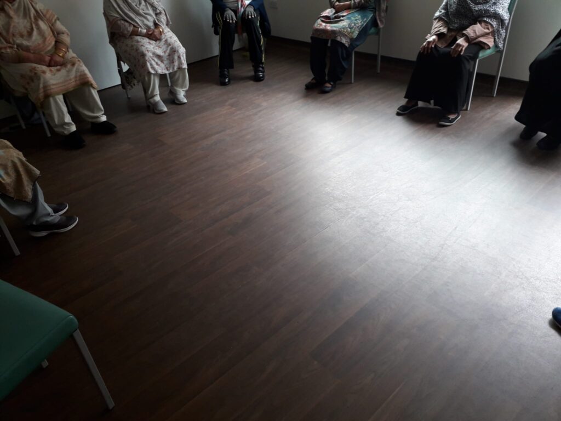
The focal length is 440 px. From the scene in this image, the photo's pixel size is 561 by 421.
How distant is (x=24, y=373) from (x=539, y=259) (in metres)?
2.02

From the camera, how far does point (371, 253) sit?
207 centimetres

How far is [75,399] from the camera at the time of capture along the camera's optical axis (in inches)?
59.4

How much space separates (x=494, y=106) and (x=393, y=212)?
1682 mm

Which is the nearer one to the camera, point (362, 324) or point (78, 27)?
point (362, 324)

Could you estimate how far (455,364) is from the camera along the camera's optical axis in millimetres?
1551

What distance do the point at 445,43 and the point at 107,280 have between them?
110 inches

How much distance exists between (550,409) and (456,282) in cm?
60

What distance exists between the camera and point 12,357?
112 cm

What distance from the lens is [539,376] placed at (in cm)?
149

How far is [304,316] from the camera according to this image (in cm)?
177

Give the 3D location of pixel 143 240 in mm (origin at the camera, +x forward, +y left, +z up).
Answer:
(2244, 704, -156)

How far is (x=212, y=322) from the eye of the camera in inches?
69.6

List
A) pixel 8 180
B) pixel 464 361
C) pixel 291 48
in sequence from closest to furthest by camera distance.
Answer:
pixel 464 361 → pixel 8 180 → pixel 291 48

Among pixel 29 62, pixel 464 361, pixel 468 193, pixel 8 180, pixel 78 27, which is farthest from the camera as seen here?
pixel 78 27

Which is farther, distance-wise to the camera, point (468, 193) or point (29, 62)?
point (29, 62)

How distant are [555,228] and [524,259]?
1.03 feet

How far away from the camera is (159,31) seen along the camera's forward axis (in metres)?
3.66

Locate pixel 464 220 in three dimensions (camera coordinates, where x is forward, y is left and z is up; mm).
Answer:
(2242, -945, -49)

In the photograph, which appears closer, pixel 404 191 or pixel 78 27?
pixel 404 191

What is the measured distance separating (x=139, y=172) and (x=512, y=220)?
221 cm

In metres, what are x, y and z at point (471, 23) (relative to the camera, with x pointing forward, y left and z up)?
(3.15, -1.38, 1.35)

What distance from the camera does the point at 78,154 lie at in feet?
10.2
